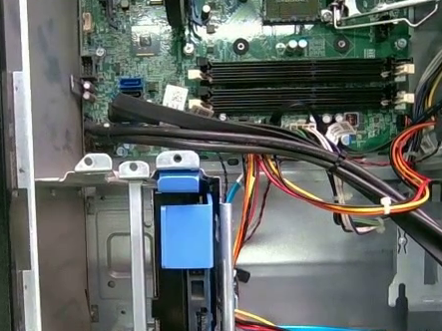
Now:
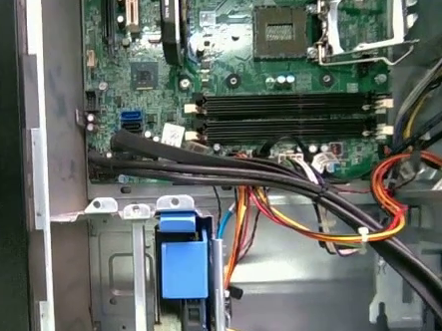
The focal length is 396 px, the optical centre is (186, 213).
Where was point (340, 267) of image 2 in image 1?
[355, 249]
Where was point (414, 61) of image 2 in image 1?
[437, 25]
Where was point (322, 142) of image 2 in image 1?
[337, 112]
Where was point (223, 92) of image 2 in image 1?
[230, 58]
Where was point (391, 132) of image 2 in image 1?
[412, 100]
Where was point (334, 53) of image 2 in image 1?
[350, 15]
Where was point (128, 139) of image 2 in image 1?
[126, 102]
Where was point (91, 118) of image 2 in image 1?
[87, 85]
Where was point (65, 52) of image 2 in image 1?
[58, 11]
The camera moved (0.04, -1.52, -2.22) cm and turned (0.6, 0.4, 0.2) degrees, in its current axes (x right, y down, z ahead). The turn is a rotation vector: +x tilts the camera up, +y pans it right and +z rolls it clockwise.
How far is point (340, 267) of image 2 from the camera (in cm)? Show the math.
In image 1: (355, 249)
Lens distortion: small
With the camera's turn undone = (355, 249) rotated by (-0.6, -0.4, -0.2) degrees = (352, 252)
Shift in y = 252 - 267 = -15 px
Pixels from centre = 252 - 213 = 39 px
Depth = (focal length * move down - pixels from centre * move ahead) / shift = (396 * (-1.52) - 39 * (-2.22)) / (-15) = (-601.92 - (-86.58)) / (-15) = -515.34 / (-15) = 34.4 cm
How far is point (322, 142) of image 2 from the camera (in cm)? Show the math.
In image 1: (337, 112)
Lens distortion: small
With the camera's turn undone = (337, 112) rotated by (-0.6, -0.4, -0.2) degrees = (333, 116)
Shift in y = 116 - 142 = -26 px
Pixels from centre = 116 - 213 = -97 px
Depth = (focal length * move down - pixels from centre * move ahead) / shift = (396 * (-1.52) - (-97) * (-2.22)) / (-26) = (-601.92 - 215.34) / (-26) = -817.26 / (-26) = 31.4 cm
